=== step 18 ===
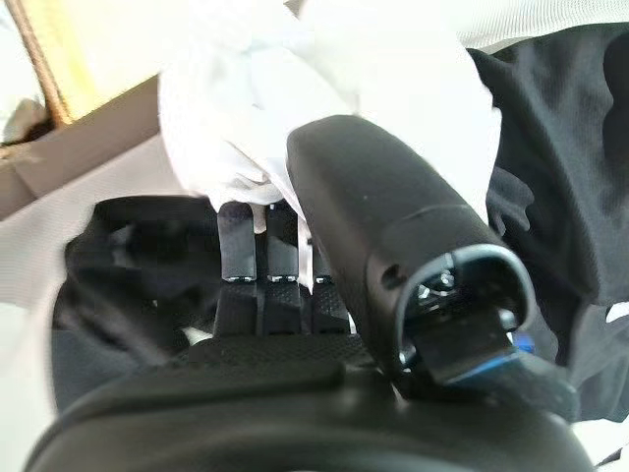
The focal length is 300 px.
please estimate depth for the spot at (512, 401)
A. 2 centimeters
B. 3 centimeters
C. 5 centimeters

C. 5 centimeters

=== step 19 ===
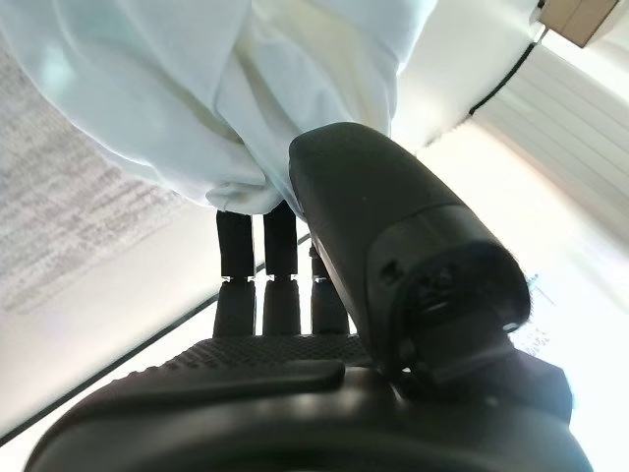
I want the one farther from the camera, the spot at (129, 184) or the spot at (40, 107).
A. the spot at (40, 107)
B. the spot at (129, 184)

B. the spot at (129, 184)

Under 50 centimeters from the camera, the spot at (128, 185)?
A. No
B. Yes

A. No

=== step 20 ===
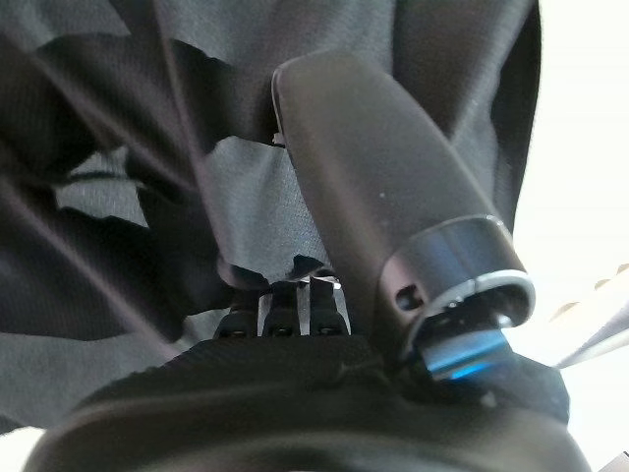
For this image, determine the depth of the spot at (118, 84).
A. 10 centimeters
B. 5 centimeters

A. 10 centimeters

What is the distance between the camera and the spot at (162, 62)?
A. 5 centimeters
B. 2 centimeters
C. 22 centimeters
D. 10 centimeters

D. 10 centimeters

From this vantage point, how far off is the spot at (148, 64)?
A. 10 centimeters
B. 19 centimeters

A. 10 centimeters

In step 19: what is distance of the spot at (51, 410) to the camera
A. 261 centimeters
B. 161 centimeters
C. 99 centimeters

B. 161 centimeters

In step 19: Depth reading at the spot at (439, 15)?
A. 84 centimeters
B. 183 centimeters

B. 183 centimeters

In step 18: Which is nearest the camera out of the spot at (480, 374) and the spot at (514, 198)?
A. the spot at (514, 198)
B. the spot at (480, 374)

B. the spot at (480, 374)

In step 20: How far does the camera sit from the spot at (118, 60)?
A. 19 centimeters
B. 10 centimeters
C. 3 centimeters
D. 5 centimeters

B. 10 centimeters

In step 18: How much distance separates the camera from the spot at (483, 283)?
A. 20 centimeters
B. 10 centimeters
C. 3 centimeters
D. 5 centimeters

D. 5 centimeters

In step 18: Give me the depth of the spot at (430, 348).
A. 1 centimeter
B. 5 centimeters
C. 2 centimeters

B. 5 centimeters

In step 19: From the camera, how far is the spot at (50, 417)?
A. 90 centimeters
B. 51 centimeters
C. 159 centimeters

C. 159 centimeters

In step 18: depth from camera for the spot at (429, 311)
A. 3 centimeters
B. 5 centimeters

B. 5 centimeters

